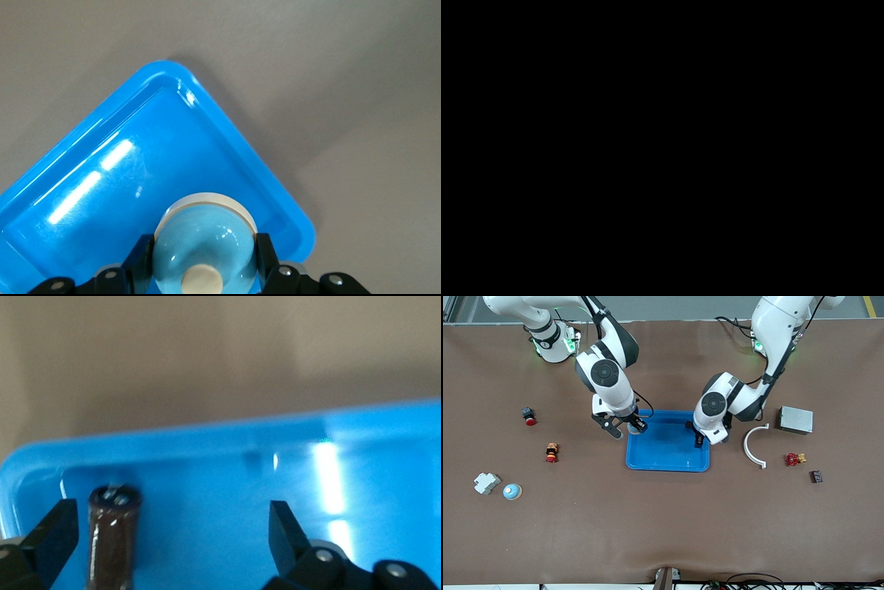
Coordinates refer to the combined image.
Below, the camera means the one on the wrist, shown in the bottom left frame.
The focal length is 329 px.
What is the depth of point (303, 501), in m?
0.182
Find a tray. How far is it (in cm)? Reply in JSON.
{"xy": [217, 468], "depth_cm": 18.6}
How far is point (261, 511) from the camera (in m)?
0.187
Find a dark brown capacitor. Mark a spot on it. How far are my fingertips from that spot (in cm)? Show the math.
Where the fingertips would meet: at (173, 519), depth ≈ 16.4 cm
Dark brown capacitor: at (113, 536), depth ≈ 18.2 cm
Forward = object depth - fingertip depth = 18.2 - 16.4 = 1.8 cm
Right of the fingertips ≈ -3.4 cm
Down from the fingertips ≈ 1.6 cm
Straight-line distance = sqrt(forward^2 + right^2 + down^2) = sqrt(1.8^2 + (-3.4)^2 + 1.6^2) = 4.2 cm
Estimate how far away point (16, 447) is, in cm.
21.0
